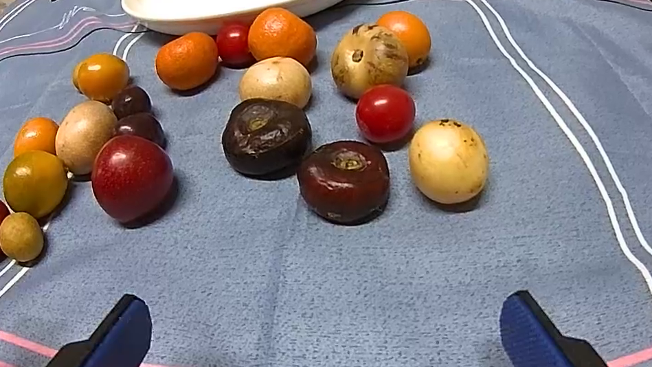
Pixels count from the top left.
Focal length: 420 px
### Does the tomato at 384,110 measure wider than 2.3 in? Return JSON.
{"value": false}

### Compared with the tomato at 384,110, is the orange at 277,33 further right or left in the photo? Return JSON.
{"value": "left"}

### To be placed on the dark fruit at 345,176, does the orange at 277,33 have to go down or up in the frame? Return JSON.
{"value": "down"}

